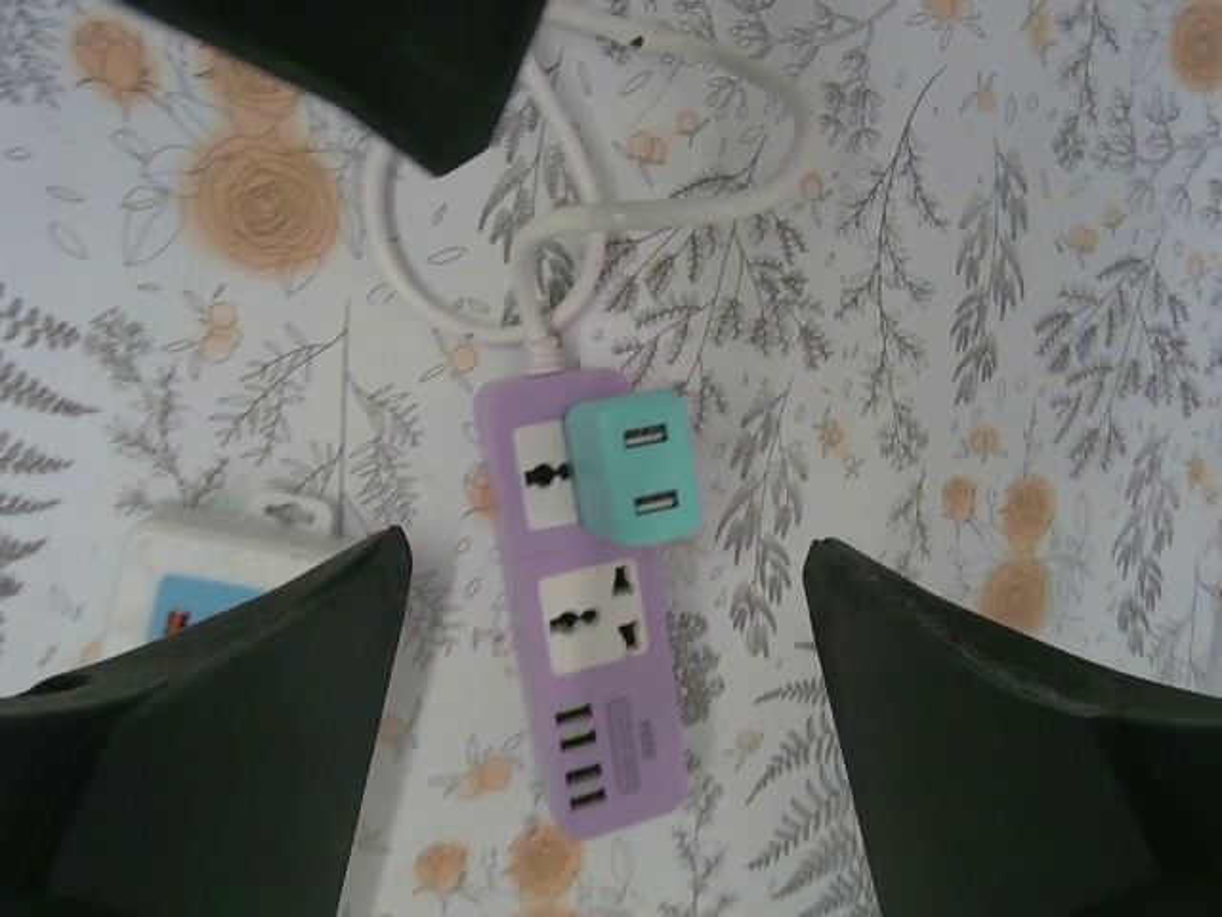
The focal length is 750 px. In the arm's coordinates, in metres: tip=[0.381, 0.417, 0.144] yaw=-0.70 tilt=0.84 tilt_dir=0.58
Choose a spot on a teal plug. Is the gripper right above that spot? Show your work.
Teal plug: at (631, 440)
Going straight down, the gripper lands at: (518, 494)
Error right in the picture ≈ 0.022 m
Error up in the picture ≈ 0.019 m
Picture right, in the arm's axes = (cos(yaw), sin(yaw)) = (cos(-0.70), sin(-0.70)) = (0.765, -0.644)
Picture up, in the arm's axes = (-sin(yaw), cos(yaw)) = (0.644, 0.765)
Move = error right × picture right + error up × picture up = 0.022 × (0.765, -0.644) + 0.019 × (0.644, 0.765) = (0.029, 0.000) m
Target = tip + move = (0.381, 0.417) + (0.029, 0.000) = (0.410, 0.417) m
Length of the move = √(0.029² + 0.000²) = 0.029 m
Lined up (within 0.02 m)? 0.029 ≥ 0.02, so no
